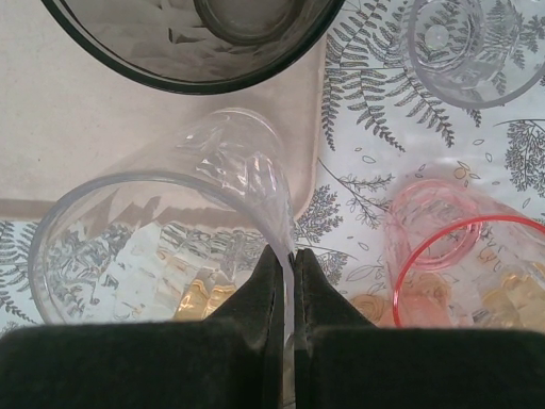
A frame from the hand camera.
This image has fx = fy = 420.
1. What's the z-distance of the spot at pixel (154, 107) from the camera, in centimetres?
about 25.1 centimetres
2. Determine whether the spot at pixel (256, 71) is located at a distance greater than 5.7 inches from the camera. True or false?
false
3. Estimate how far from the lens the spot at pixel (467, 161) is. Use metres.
about 0.253 metres
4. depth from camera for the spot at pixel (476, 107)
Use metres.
about 0.241 metres
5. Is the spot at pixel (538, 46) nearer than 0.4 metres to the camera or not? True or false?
true
